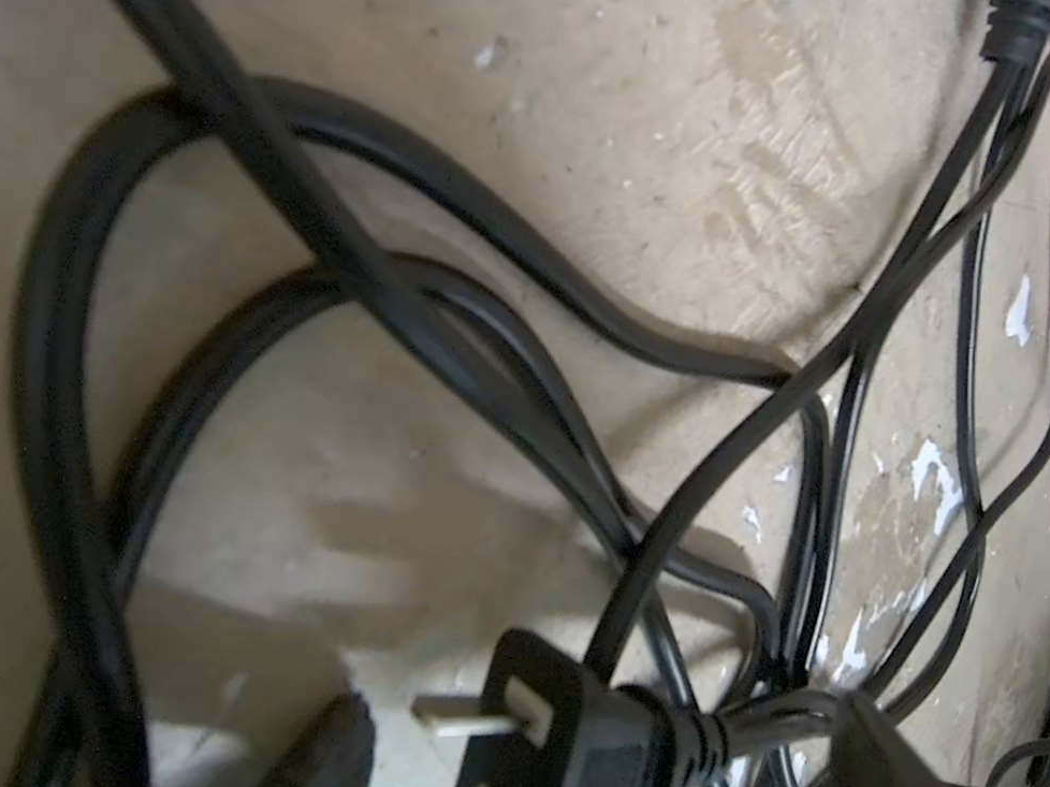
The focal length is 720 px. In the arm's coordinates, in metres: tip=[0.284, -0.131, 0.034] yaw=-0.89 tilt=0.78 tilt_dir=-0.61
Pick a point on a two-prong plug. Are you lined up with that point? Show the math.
Two-prong plug: pixel (554, 774)
Going straight down, the gripper lands at: (609, 740)
Offset right in the picture ≈ -0.011 m
Offset up in the picture ≈ 0.004 m
Picture right, in the arm's axes = (cos(yaw), sin(yaw)) = (cos(-0.89), sin(-0.89)) = (0.629, -0.777)
Picture up, in the arm's axes = (-sin(yaw), cos(yaw)) = (0.777, 0.629)
Move = offset right × picture right + offset up × picture up = -0.011 × (0.629, -0.777) + 0.004 × (0.777, 0.629) = (-0.004, 0.011) m
New position = tip + move = (0.284, -0.131) + (-0.004, 0.011) = (0.280, -0.120) m
Length of the move = √((-0.004)² + 0.011²) = 0.012 m
Lined up (within 0.02 m)? 0.012 < 0.02, so yes
